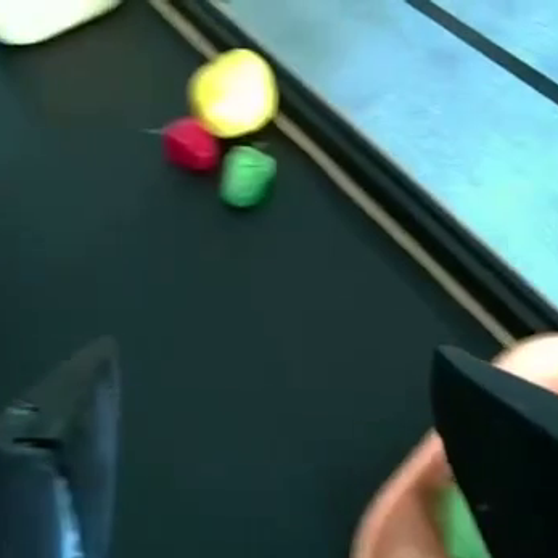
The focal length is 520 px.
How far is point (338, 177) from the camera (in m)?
0.354
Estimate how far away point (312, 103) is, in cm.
37.1
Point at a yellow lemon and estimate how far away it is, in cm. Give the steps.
Position in the image: (235, 94)
Edge pixels: (191, 104), (275, 83)
Apparent size = √((275 − 191)² + (104 − 83)²) = 87 px
Real size ≈ 6.0 cm
Depth = focal length × real size ÷ apparent size = 520 × 6.0 ÷ 87 = 35.9 cm
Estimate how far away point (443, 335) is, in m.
0.295
